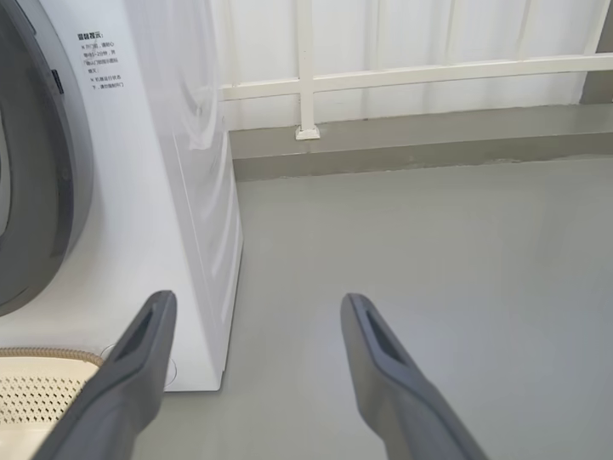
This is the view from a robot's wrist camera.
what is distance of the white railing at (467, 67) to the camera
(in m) 1.178
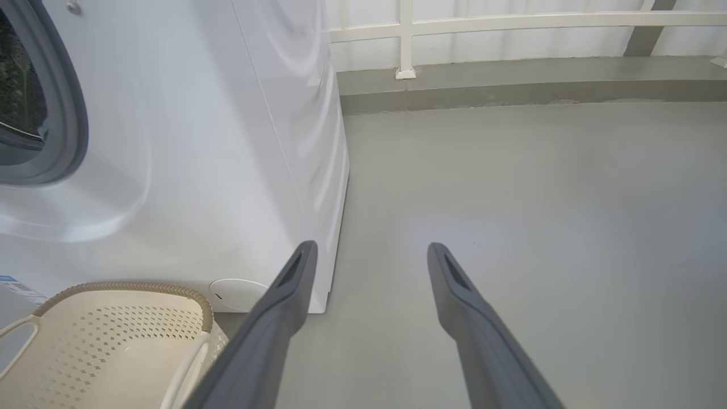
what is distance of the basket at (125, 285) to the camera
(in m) 0.379
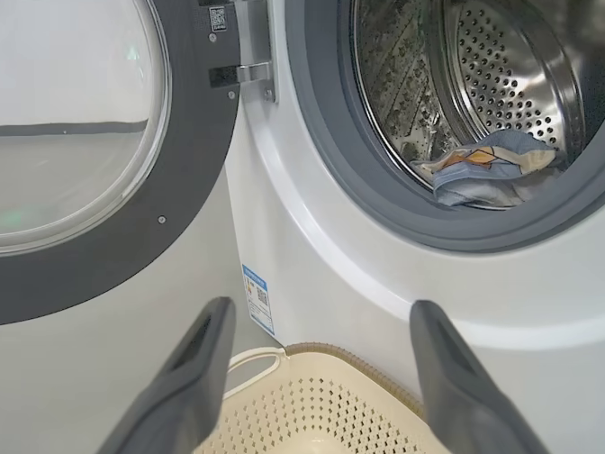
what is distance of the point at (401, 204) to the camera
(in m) 0.411
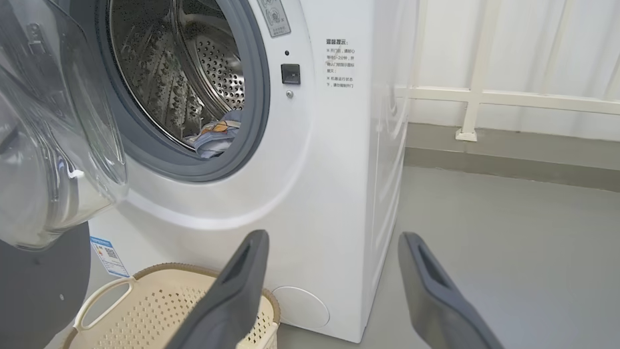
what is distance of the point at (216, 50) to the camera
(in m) 0.740
